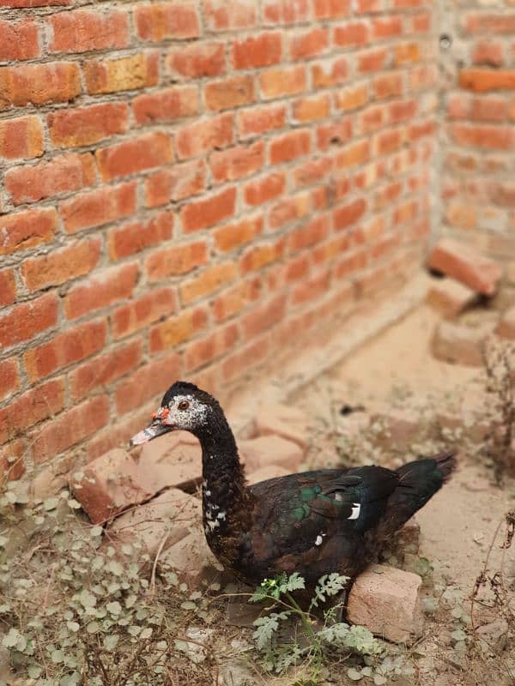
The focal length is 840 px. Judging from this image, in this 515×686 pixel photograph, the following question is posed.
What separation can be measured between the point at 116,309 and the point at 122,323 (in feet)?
0.23

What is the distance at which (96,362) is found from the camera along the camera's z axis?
11.2ft

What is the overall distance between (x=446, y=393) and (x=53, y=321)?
7.77 ft

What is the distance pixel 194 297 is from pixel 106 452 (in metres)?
0.84

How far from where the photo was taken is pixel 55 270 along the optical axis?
3.14 metres

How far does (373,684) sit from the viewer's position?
270 centimetres

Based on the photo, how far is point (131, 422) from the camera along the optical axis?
3660 millimetres

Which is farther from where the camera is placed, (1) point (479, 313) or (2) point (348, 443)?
(1) point (479, 313)

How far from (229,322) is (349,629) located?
1.81 m

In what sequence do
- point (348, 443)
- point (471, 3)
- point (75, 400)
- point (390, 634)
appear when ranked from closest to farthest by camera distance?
point (390, 634)
point (75, 400)
point (348, 443)
point (471, 3)

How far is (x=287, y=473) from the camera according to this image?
144 inches

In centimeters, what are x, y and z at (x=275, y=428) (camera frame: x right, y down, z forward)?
(8, 41, 403)

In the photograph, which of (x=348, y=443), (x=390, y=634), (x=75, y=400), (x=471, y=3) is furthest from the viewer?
(x=471, y=3)

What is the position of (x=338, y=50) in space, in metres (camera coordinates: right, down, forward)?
(0.44, -1.59, 4.56)

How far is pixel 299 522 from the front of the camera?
9.36ft

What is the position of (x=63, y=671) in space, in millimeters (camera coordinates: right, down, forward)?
(-627, 1061, 2705)

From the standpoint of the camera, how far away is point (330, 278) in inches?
196

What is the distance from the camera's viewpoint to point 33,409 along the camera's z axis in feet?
10.3

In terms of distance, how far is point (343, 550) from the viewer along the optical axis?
9.46ft

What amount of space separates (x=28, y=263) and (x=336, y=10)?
2.41 metres

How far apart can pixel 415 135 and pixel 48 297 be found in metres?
3.26

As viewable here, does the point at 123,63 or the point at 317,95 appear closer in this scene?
the point at 123,63

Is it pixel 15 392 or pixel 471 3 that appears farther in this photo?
pixel 471 3
